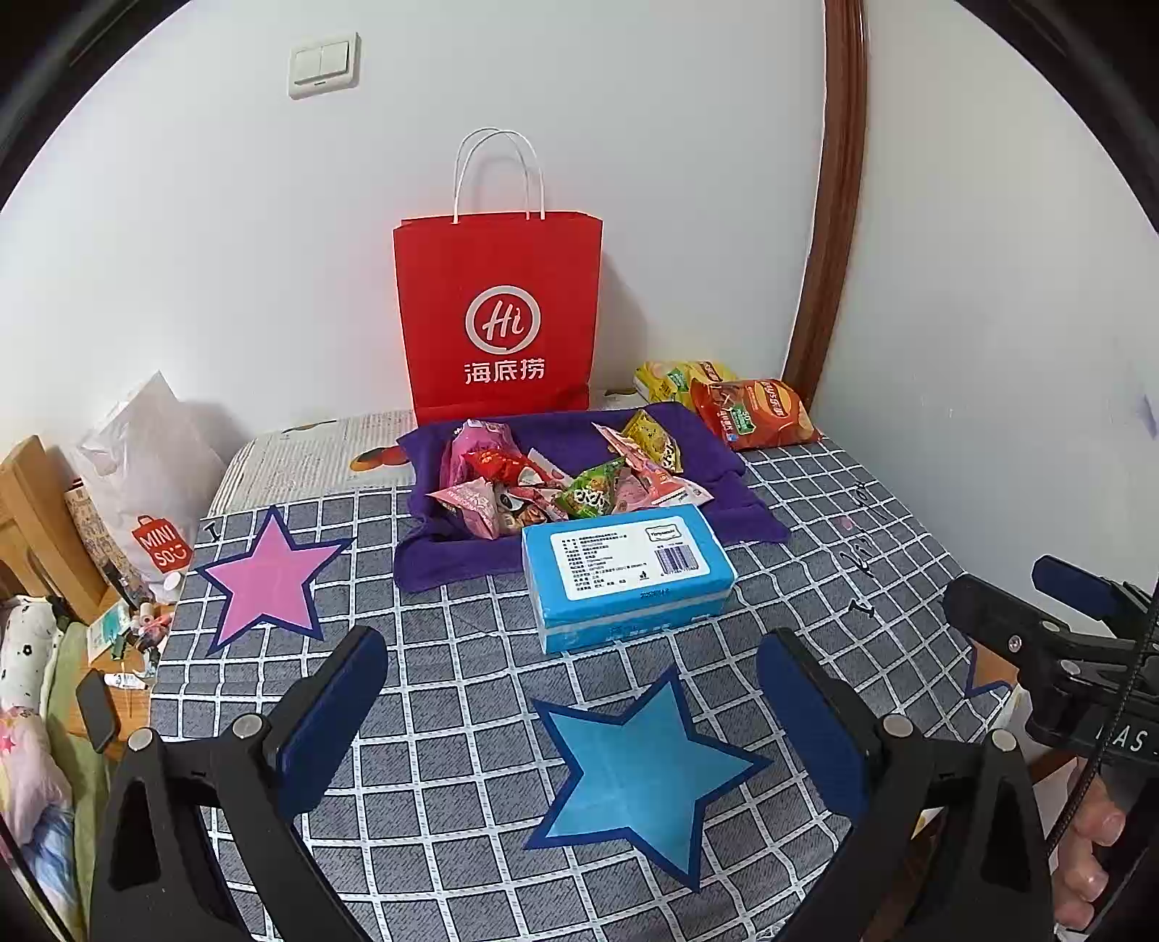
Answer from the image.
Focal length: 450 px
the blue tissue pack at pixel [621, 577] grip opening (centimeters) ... 9.9
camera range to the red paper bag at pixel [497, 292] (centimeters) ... 43.8
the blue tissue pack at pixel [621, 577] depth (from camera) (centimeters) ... 32.1
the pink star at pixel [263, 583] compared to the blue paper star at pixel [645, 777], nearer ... blue paper star
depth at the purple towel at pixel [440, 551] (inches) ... 14.2
